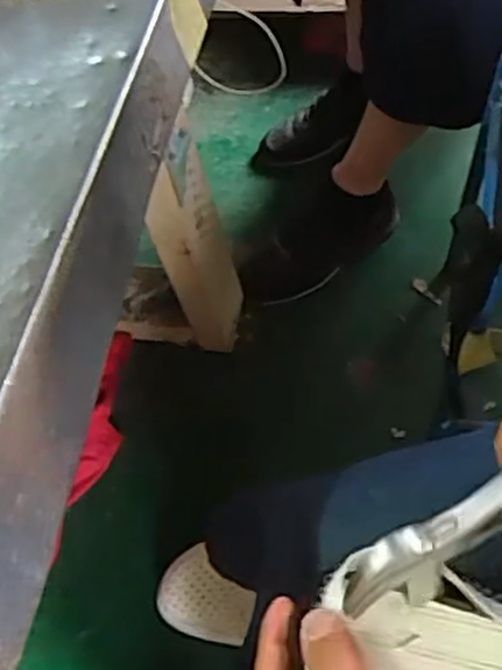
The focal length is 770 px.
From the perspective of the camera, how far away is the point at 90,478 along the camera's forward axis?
104.0 centimetres

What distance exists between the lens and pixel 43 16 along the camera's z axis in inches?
17.20

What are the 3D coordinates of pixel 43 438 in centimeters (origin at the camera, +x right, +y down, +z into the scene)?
(-8.6, 4.2, 32.2)

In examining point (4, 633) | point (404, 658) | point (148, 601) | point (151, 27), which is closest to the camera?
point (4, 633)

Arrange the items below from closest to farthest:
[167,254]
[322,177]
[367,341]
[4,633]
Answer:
[4,633] < [167,254] < [367,341] < [322,177]

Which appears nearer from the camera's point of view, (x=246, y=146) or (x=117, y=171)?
(x=117, y=171)

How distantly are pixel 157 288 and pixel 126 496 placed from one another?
0.951ft

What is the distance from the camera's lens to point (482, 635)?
35.4 cm

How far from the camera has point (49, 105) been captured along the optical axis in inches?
15.61

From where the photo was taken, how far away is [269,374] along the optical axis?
107.9cm

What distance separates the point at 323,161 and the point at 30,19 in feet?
2.740

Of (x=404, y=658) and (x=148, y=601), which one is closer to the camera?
(x=404, y=658)

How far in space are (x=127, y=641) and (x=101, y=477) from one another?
207 mm

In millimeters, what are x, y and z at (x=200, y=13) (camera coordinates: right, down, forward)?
(-31, -197, 461)

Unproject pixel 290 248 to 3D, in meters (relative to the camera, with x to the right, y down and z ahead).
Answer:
(0.060, -0.132, 1.165)

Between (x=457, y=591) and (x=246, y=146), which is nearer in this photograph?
(x=457, y=591)

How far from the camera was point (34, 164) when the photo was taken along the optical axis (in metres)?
0.376

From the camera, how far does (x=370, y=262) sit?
112.6cm

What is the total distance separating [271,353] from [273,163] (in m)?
0.350

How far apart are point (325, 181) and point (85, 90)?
874 mm

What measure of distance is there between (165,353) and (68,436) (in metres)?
0.754

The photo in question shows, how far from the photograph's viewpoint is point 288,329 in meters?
1.107

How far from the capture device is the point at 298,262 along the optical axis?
3.820ft
